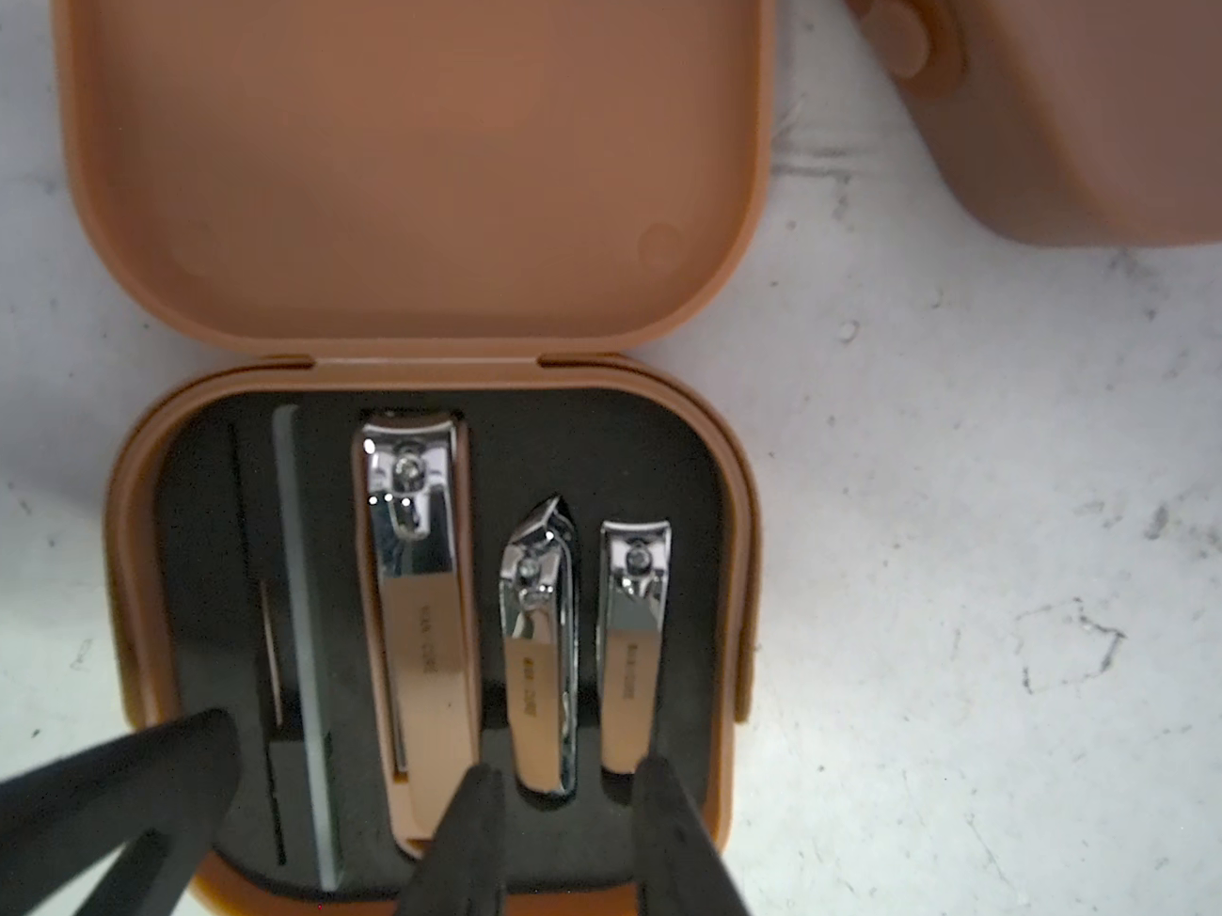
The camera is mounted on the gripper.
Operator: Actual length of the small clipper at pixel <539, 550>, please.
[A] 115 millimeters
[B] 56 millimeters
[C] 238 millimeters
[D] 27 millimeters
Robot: [B] 56 millimeters
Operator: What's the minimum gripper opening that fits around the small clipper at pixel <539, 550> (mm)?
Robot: 13 millimeters
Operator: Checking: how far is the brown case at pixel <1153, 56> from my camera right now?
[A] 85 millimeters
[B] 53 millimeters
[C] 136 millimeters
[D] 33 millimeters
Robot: [A] 85 millimeters
